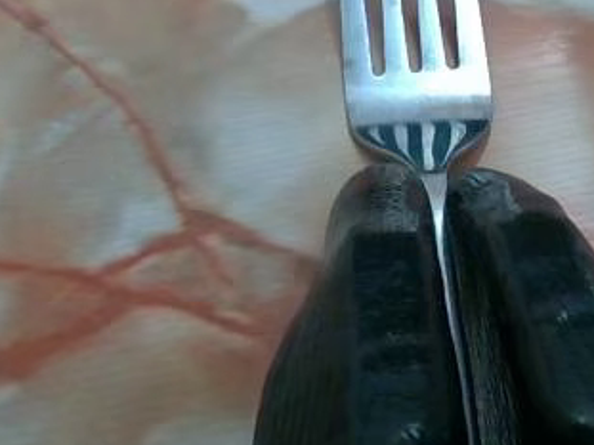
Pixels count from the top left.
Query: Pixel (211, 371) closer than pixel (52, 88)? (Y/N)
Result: Y
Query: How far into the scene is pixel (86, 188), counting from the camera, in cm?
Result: ~12.4 centimetres
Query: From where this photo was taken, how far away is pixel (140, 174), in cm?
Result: ~12.4 centimetres
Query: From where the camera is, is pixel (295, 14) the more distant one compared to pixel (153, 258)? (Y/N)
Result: Y
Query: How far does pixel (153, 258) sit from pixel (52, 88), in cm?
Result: ~4.2 centimetres
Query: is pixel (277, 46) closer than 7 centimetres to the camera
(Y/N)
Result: N
